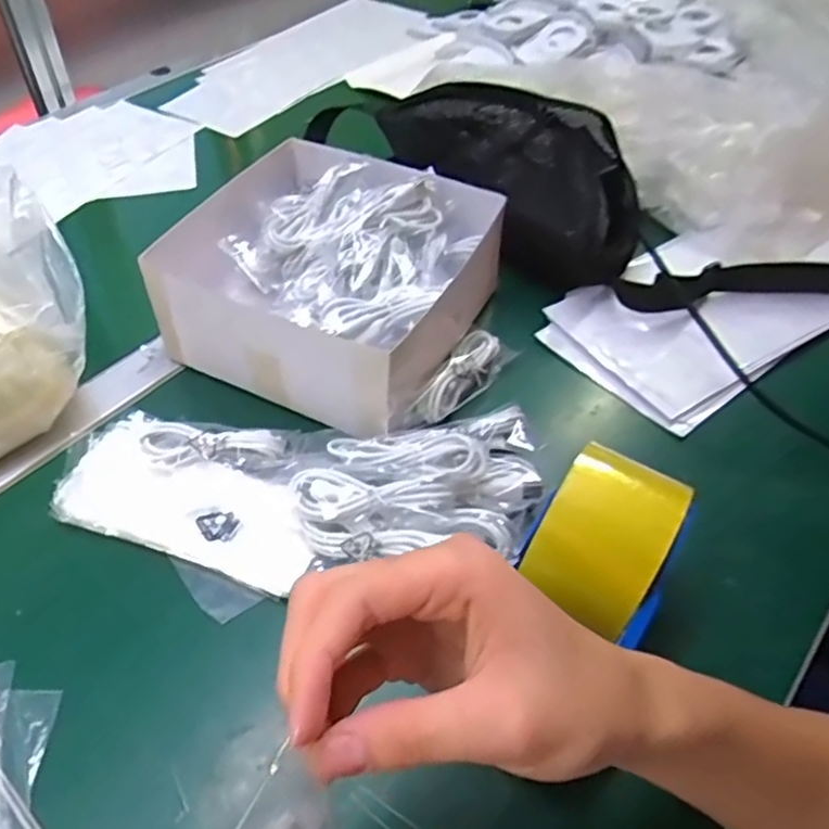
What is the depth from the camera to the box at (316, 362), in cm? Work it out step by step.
Opposite edges: (186, 215), (467, 332)
True span parallel to the image plane ≈ 23.6 cm
Span in pixels = sqrt((467 - 186)^2 + (332 - 215)^2) = 304 px
Focal length ≈ 670 px
Depth = focal length * true span / span in pixels = 670 * 23.6 / 304 = 52.0 cm
